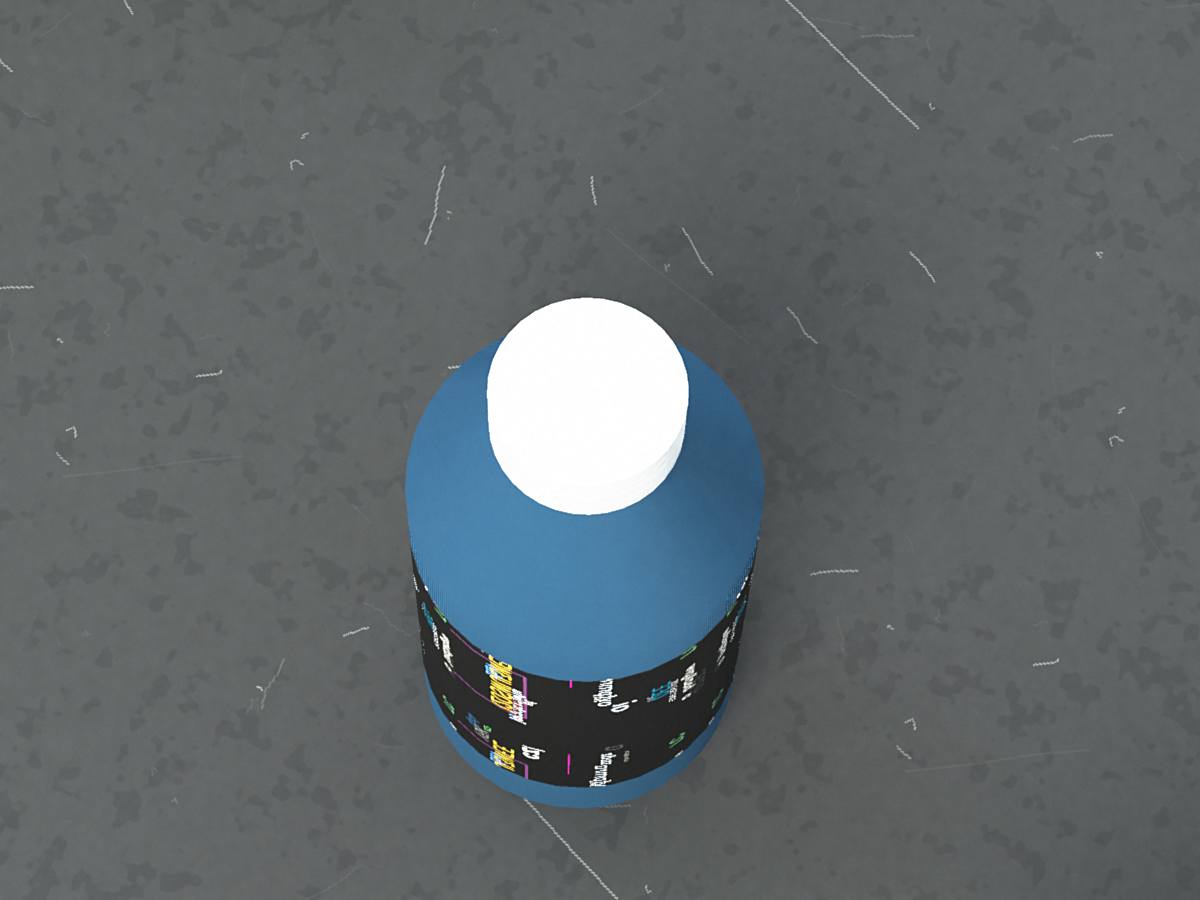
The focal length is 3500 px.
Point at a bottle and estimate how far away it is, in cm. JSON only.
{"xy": [582, 553], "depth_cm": 53.8}
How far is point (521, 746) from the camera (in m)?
0.607
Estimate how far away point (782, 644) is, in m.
0.651
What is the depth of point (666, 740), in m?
0.612
